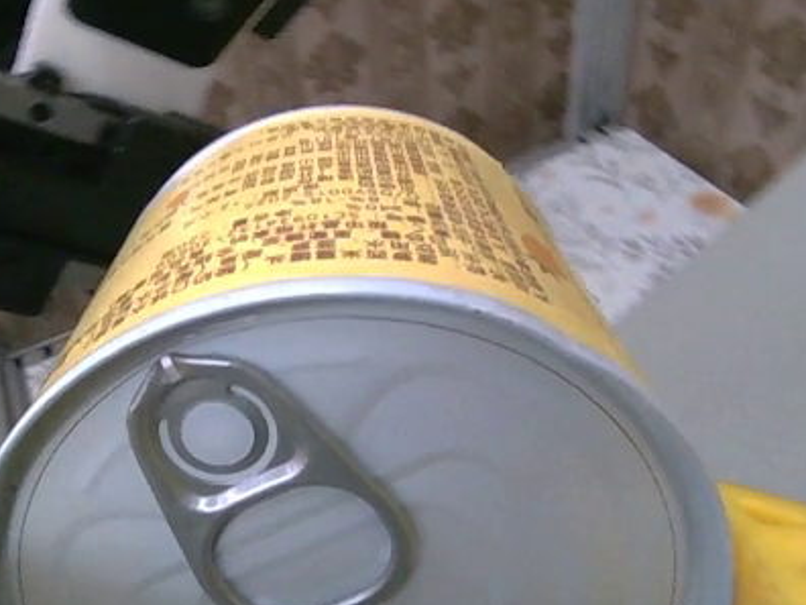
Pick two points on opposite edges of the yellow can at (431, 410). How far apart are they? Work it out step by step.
Physical size ≈ 5.4 cm
Edges: (31, 410), (654, 410)
Size in pixels = 654 - 31 = 623 px
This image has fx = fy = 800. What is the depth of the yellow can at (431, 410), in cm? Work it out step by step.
Depth = focal length * physical size / size in pixels = 800 * 5.4 / 623 = 6.9 cm
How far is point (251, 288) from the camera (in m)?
0.067
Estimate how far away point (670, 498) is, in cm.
7.0
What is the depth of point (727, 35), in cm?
76.4
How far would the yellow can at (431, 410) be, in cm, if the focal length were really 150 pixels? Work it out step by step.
Depth = focal length * physical size / size in pixels = 150 * 5.4 / 623 = 1.3 cm
